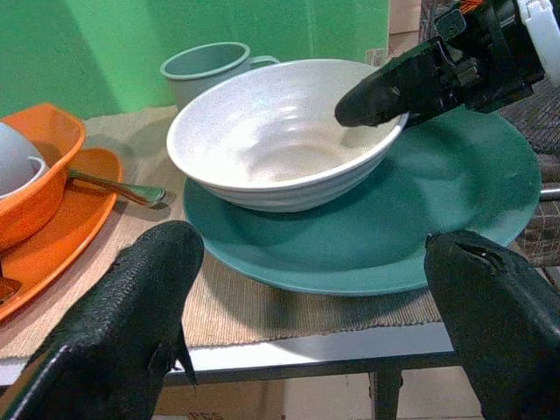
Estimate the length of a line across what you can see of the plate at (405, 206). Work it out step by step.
Real size: about 19.1 cm
Opposite edges: (216, 256), (539, 171)
Apparent size = sqrt((539 - 216)^2 + (256 - 171)^2) = 334 px
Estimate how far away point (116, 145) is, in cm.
39.0
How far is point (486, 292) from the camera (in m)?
0.07
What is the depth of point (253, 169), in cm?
27.6
